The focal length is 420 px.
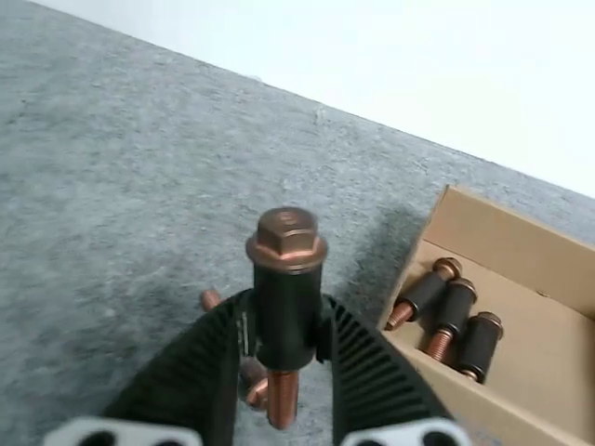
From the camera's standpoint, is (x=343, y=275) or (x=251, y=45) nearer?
(x=343, y=275)

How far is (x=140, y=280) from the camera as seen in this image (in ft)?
0.785

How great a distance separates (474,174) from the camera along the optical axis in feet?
1.374

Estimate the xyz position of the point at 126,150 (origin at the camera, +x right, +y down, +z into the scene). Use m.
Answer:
(-0.141, -0.057, 0.326)

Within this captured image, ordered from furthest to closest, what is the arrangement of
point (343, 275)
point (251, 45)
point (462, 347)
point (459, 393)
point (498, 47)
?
point (251, 45) → point (498, 47) → point (343, 275) → point (462, 347) → point (459, 393)

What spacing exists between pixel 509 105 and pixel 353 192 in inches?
7.72

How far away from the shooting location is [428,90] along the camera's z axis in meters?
0.428

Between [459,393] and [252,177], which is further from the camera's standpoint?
[252,177]

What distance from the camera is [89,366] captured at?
0.645 ft

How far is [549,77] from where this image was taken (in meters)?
0.393

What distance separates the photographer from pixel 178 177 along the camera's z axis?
1.034 ft

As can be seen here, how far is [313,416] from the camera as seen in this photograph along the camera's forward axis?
201 mm

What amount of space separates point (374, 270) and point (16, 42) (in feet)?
1.391

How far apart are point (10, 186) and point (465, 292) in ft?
0.979

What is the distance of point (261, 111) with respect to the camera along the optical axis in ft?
1.381

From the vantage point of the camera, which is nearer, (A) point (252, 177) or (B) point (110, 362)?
(B) point (110, 362)

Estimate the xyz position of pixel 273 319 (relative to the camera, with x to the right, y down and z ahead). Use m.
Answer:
(-0.009, 0.026, 0.112)

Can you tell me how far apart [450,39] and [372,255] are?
23.7 centimetres

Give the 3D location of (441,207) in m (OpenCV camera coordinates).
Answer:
(0.094, -0.011, 0.298)

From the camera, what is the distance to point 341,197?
13.43 inches

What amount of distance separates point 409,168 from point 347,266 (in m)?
0.158

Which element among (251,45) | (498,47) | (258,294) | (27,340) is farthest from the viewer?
(251,45)

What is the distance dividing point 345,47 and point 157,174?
236 mm
